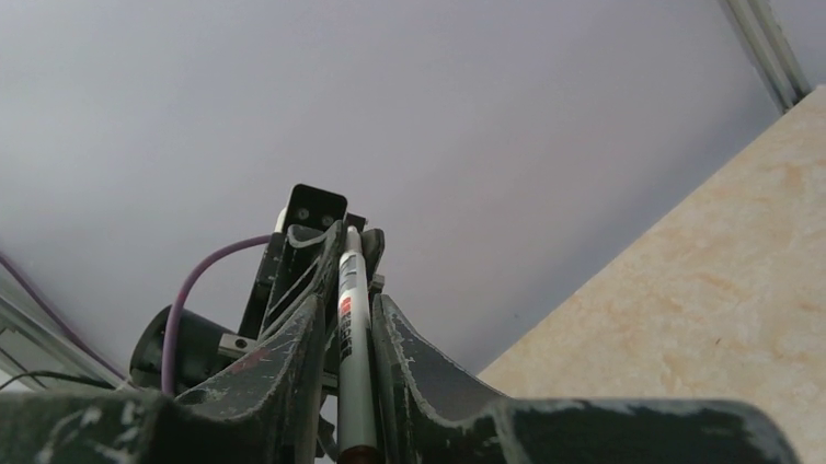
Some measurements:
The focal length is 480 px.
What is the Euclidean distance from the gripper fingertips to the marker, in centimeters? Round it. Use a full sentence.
Right now, the marker is 6 centimetres from the gripper tips.
